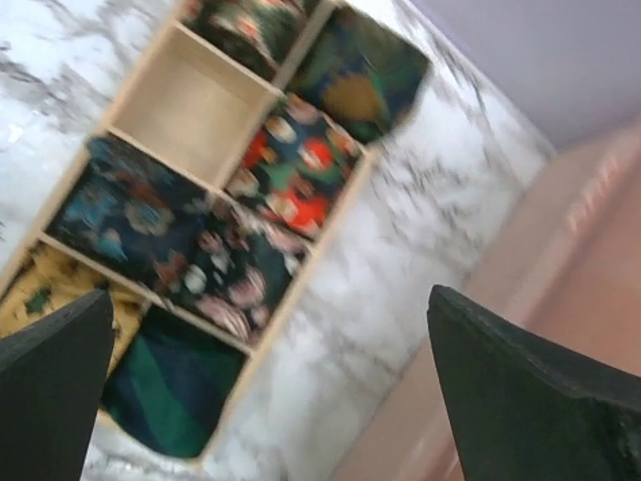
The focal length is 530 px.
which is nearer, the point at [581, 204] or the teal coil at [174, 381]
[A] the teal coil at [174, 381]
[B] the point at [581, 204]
[A] the teal coil at [174, 381]
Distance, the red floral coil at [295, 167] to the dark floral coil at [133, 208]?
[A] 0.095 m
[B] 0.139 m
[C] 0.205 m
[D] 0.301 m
[A] 0.095 m
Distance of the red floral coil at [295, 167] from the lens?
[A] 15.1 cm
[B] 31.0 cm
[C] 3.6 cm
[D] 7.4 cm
[B] 31.0 cm
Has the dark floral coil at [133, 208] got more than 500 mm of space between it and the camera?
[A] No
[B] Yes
[A] No
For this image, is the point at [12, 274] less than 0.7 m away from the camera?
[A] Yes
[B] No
[A] Yes
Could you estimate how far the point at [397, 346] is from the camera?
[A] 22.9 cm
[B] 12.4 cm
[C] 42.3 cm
[C] 42.3 cm
